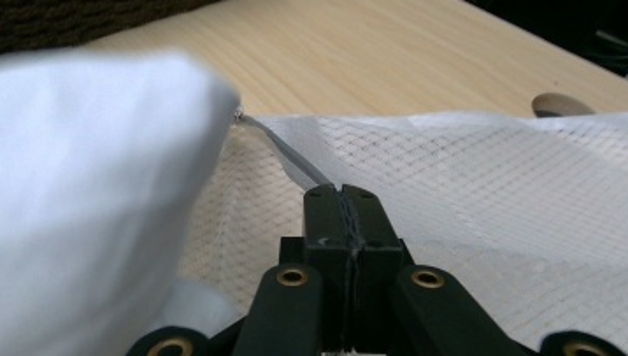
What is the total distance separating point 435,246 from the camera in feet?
0.696

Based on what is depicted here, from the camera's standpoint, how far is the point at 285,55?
0.322 meters

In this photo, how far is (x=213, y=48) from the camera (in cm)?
31.9

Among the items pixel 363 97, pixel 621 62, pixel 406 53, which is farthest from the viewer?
pixel 621 62

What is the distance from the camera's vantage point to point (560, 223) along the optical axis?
8.92 inches

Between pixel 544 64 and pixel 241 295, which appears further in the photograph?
pixel 544 64

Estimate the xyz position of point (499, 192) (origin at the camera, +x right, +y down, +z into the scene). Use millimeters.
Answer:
(111, 9, 233)

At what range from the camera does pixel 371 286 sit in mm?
76

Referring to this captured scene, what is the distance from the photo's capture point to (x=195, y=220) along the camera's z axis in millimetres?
197

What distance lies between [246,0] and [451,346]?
384 millimetres

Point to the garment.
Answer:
(42,214)

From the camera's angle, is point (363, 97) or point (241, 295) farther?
point (363, 97)

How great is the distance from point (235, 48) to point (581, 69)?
0.303 meters

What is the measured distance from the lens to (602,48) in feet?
4.669

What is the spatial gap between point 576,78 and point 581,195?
151mm

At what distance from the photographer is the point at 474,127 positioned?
24.4 centimetres

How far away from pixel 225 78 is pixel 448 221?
19.3 centimetres

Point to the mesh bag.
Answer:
[499,188]

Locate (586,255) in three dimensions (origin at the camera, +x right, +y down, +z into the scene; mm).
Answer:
(152, 43, 216)
